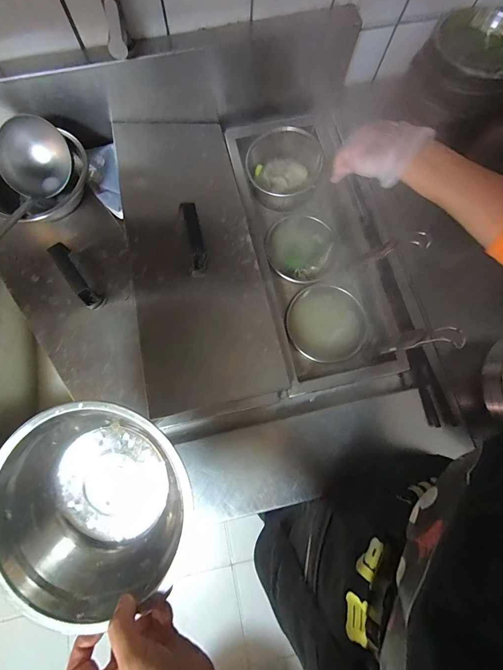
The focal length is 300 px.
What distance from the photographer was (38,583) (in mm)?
296

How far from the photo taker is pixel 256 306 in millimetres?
527

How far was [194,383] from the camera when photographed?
1.627ft

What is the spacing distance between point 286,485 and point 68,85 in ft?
2.61

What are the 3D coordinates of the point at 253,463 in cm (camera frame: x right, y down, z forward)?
(0.2, 20.1, 49.9)

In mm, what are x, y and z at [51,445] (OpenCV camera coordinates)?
(-204, 110, 308)

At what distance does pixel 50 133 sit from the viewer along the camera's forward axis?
499mm

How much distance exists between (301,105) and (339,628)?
2.762 feet

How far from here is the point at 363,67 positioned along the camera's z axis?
2.055 feet

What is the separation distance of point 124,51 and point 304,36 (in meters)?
0.33

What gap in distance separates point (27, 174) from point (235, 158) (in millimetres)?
404

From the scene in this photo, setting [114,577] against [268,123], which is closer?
[114,577]

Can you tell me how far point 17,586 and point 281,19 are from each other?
85.8cm

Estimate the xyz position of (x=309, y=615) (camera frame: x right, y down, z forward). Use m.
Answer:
(0.071, 0.348, 0.414)

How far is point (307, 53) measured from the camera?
54.6cm

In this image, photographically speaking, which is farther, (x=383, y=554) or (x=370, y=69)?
(x=370, y=69)

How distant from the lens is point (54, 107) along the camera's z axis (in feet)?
1.76

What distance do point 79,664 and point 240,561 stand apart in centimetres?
107.3

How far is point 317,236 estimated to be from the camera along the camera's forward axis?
665 millimetres

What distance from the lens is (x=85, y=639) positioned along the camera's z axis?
285 millimetres

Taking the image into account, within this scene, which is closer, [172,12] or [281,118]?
[172,12]

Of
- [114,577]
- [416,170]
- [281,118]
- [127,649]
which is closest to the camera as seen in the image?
[127,649]

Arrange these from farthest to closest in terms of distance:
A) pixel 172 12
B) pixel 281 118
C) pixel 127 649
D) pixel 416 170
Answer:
pixel 281 118, pixel 172 12, pixel 416 170, pixel 127 649
